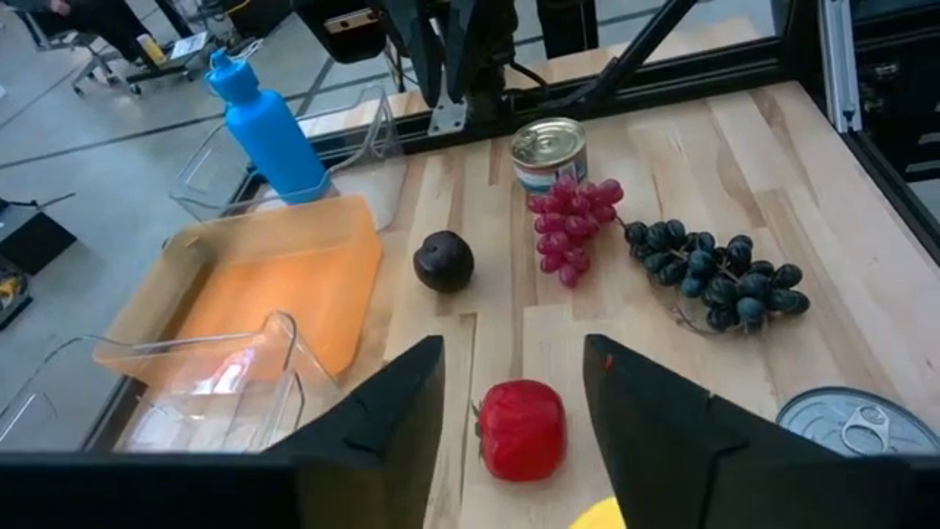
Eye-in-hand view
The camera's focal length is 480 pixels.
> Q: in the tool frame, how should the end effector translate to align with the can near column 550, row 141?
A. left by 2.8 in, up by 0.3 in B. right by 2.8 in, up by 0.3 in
B.
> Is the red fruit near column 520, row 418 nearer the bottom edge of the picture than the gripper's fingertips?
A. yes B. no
A.
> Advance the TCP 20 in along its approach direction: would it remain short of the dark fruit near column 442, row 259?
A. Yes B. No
B.
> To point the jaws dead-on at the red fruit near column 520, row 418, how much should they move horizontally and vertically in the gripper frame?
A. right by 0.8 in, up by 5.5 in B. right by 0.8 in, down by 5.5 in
B.
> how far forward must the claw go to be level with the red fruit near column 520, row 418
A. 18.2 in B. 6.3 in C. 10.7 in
B.
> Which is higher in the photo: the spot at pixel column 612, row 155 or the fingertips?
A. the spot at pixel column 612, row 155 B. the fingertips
A.
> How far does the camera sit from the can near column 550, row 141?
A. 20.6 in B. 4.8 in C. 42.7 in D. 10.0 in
A.
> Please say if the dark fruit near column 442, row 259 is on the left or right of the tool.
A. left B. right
A.
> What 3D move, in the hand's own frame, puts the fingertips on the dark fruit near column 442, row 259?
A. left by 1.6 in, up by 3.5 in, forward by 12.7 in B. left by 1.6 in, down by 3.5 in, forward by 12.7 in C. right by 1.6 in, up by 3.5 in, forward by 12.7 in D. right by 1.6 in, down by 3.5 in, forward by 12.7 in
B.
